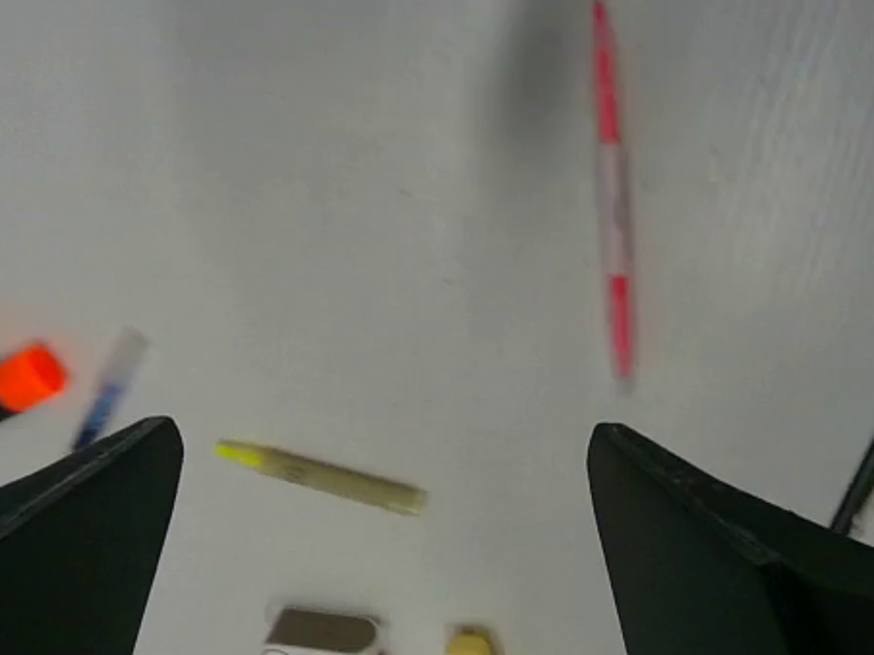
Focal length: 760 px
[request] What's the approach distance from the fingertips to the blue pen at [130, 346] (inches)?
[reply] Approximately 5.6 inches.
[request] Say whether the pink pen at [610, 161] is less than 3 inches from the pincer tips. True or false?
[reply] False
[request] What's the distance from the claw tips to the yellow highlighter at [378, 491] (inches)?
[reply] Estimated at 8.5 inches.
[request] Identify whether the blue pen at [130, 346] is left or right of the gripper in the image.
[reply] Hmm, left.
